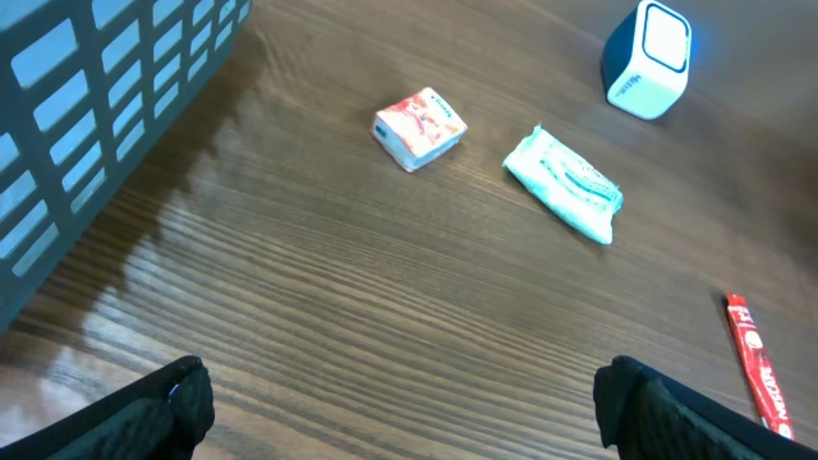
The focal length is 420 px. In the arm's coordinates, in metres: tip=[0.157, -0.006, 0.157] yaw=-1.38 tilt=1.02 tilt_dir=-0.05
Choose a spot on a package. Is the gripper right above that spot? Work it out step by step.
Package: pixel (418, 128)
Spot straight below the gripper: (297, 431)
Offset right in the picture ≈ 0.065 m
Offset up in the picture ≈ 0.232 m
Picture right, in the arm's axes = (cos(yaw), sin(yaw)) = (cos(-1.38), sin(-1.38)) = (0.190, -0.982)
Picture up, in the arm's axes = (-sin(yaw), cos(yaw)) = (0.982, 0.190)
Move = offset right × picture right + offset up × picture up = 0.065 × (0.190, -0.982) + 0.232 × (0.982, 0.190) = (0.240, -0.020) m
New position = tip + move = (0.157, -0.006) + (0.240, -0.020) = (0.397, -0.026) m
Distance to move = √(0.240² + (-0.020)²) = 0.241 m
Lined up (within 0.02 m)? 0.241 ≥ 0.02, so no
